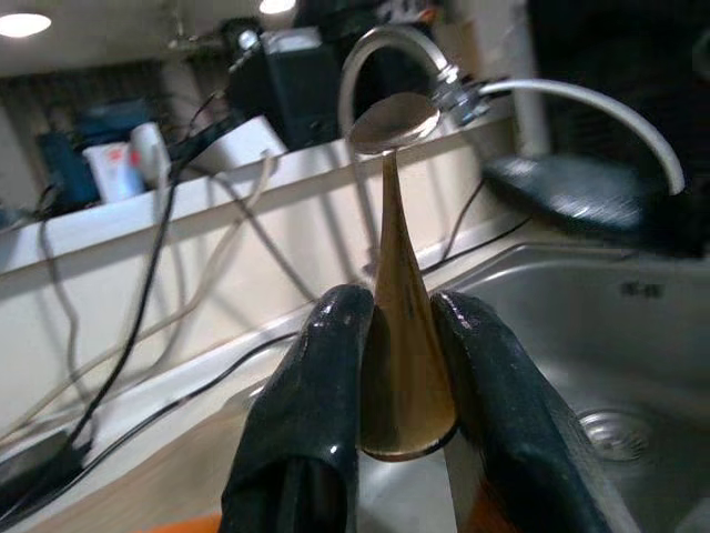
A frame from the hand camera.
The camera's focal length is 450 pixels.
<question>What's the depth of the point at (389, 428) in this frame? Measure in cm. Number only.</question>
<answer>8.2</answer>
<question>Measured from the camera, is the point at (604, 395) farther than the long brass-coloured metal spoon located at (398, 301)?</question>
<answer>Yep.</answer>
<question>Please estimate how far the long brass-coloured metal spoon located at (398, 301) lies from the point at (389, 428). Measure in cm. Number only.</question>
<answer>2.7</answer>
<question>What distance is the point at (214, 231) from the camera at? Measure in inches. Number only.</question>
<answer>20.5</answer>
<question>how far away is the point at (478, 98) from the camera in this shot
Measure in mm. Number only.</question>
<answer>390</answer>
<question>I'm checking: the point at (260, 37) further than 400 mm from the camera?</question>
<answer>Yep.</answer>
